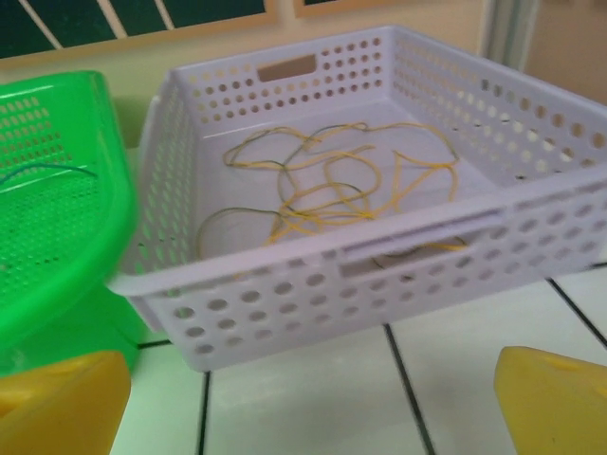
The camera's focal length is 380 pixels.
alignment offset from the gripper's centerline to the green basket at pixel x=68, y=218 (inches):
8 to the left; 3 down
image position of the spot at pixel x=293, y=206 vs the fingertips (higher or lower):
higher
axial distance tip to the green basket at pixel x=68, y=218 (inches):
9
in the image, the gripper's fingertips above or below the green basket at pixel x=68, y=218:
below
